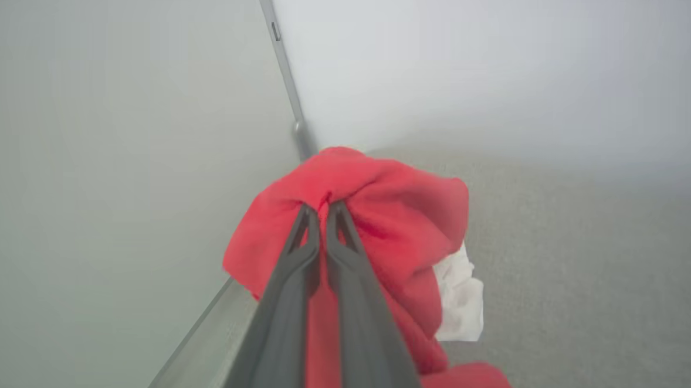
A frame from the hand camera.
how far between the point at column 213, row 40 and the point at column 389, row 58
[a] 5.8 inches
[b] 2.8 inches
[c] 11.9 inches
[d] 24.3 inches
c
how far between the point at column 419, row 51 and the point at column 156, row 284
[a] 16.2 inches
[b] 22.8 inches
b
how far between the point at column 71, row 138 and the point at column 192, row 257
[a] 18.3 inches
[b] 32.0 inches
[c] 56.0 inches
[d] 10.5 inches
d
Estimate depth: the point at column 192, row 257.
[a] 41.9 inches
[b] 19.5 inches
b
